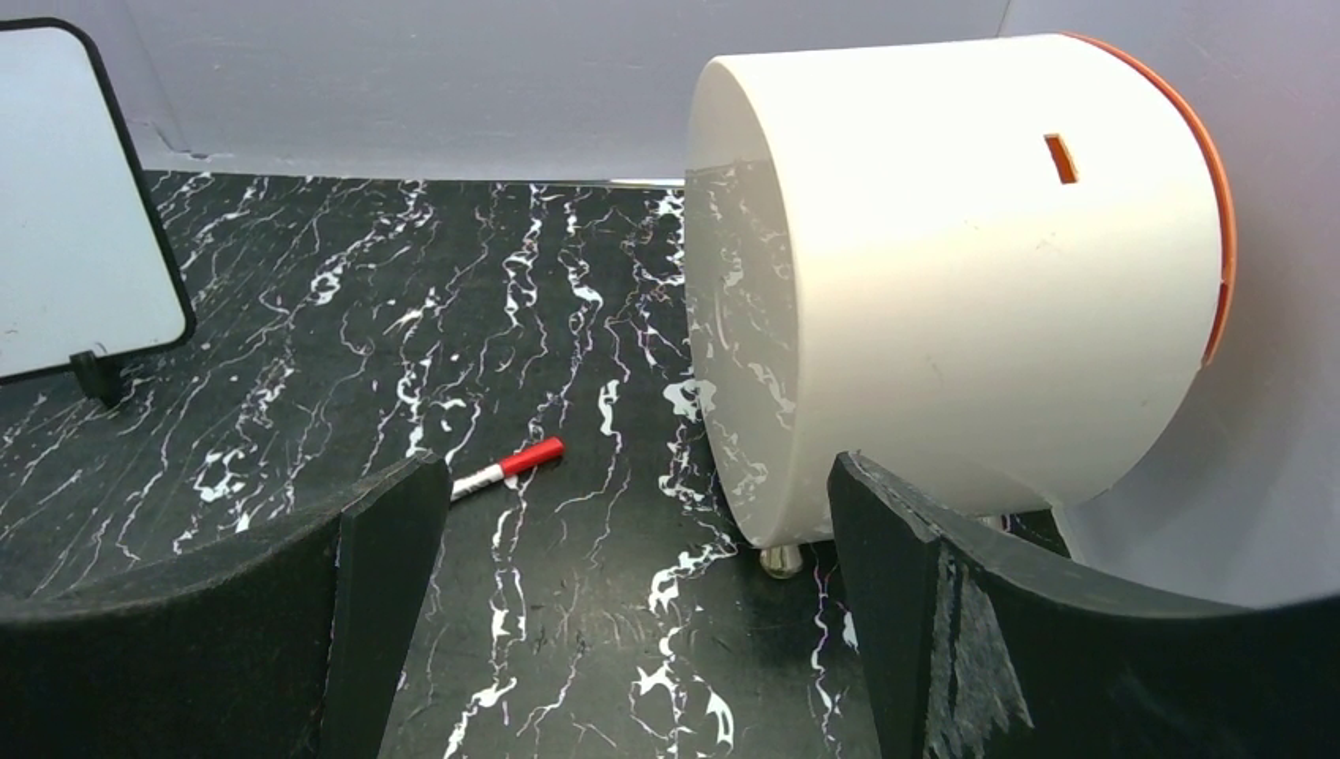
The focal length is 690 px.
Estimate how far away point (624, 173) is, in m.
0.71
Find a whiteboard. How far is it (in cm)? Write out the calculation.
Pixel: (90, 277)
Opposite edges: (97, 56), (97, 354)
Apparent span = 354 - 56 = 298 px
Real span: about 18.7 cm
Distance from the camera = focal length * real span / apparent span = 690 * 18.7 / 298 = 43.3 cm
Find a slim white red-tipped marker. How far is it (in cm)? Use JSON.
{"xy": [545, 449], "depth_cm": 44.2}
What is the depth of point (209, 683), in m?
0.07
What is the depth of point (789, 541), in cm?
31.7
